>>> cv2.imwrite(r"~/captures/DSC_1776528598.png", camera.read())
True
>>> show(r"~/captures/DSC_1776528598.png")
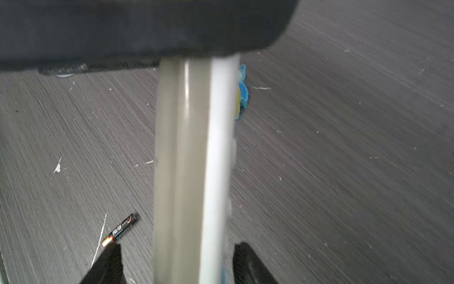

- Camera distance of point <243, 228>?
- 10.6 inches
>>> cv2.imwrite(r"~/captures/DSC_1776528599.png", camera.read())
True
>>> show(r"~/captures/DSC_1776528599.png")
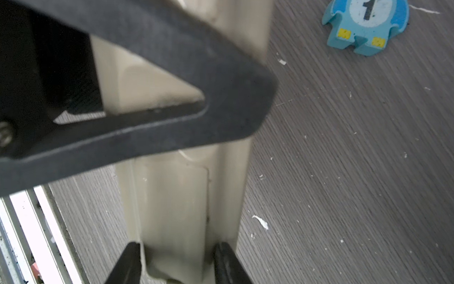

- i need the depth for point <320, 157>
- 9.0 inches
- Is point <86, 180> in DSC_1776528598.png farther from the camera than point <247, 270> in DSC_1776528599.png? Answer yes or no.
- Yes
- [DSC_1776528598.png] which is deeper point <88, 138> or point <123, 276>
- Point <88, 138>
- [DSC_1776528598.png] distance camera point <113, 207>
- 10.7 inches
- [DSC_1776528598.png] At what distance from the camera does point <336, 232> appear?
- 10.6 inches
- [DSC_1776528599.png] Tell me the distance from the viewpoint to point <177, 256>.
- 3.4 inches
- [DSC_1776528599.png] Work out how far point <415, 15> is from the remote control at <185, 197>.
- 9.9 inches
